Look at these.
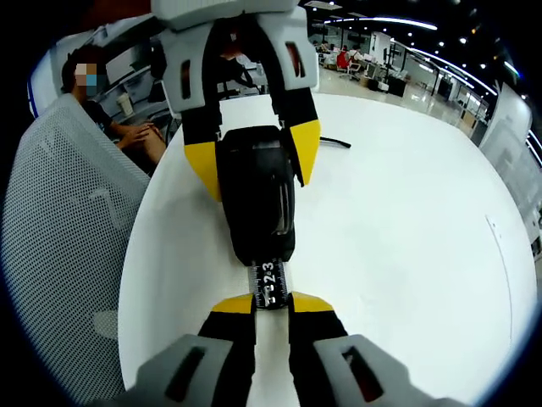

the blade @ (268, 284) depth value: 11.7cm
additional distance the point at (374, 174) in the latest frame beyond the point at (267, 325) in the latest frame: 9.6cm
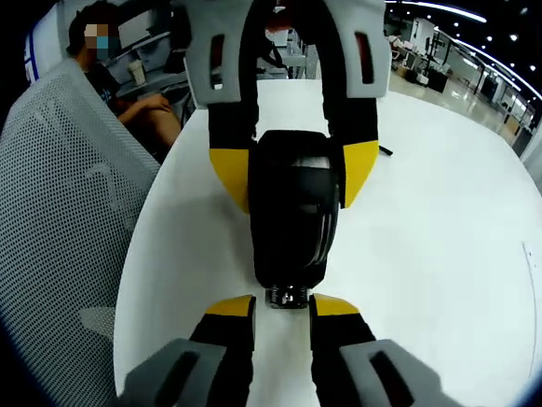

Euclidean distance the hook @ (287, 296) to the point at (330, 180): 7.7cm
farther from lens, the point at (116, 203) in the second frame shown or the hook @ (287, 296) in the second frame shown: the point at (116, 203) in the second frame shown
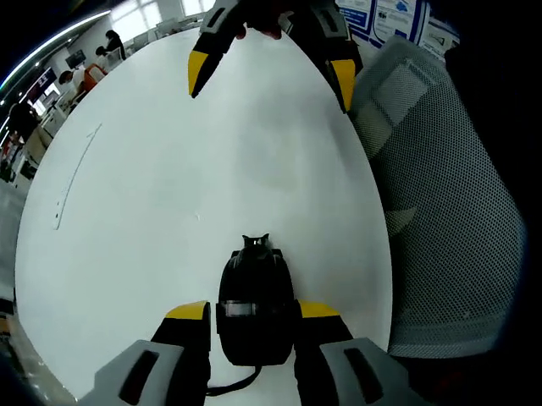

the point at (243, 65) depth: 33.0cm
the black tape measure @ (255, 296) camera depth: 8.4cm
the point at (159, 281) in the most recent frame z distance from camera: 17.1cm
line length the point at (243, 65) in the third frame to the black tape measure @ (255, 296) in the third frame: 48.1cm
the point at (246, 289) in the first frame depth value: 13.0cm
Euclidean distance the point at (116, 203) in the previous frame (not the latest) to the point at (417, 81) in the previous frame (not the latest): 506.9cm
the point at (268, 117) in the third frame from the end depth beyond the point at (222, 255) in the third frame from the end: 15.9cm
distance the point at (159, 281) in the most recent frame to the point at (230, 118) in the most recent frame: 24.8cm
